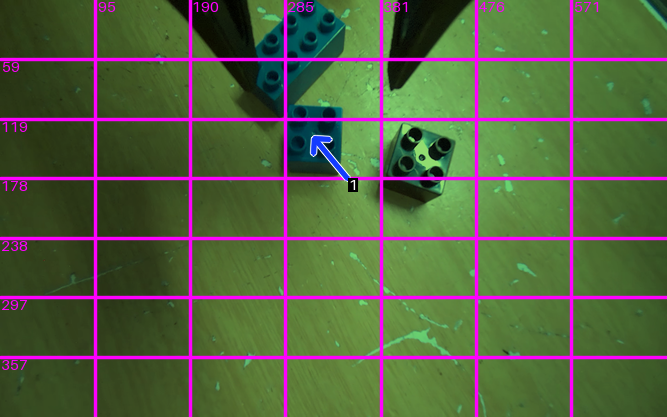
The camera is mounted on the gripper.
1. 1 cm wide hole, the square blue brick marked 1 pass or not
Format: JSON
{"value": false}
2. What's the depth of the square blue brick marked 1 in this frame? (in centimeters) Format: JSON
{"value_cm": 13.0}
